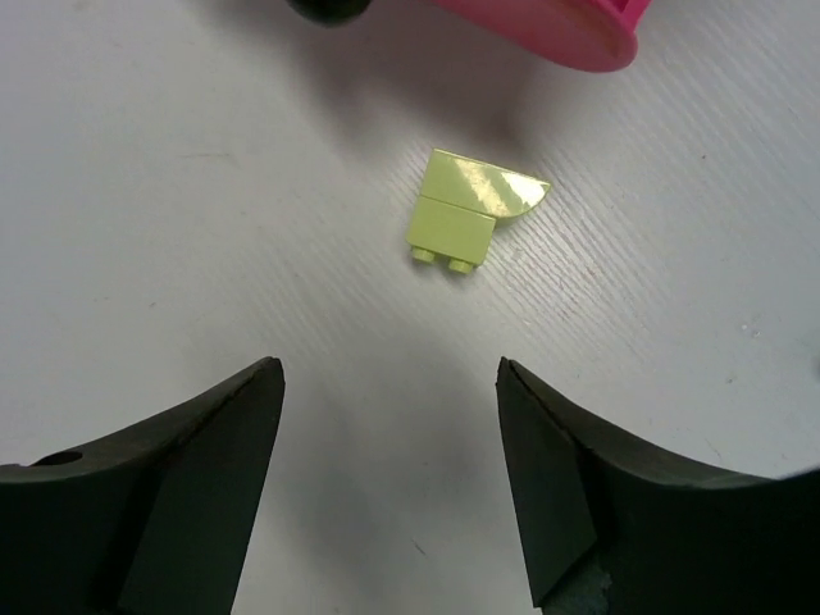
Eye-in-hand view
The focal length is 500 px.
Prompt: would 4 inches of forward travel leave the gripper short of the lime-yellow lego
True or false?
Response: false

Prompt: Left or right: which way must the jaws travel to line up with the lime-yellow lego? Tell me briefly.
Response: It's right for the lime-yellow lego.

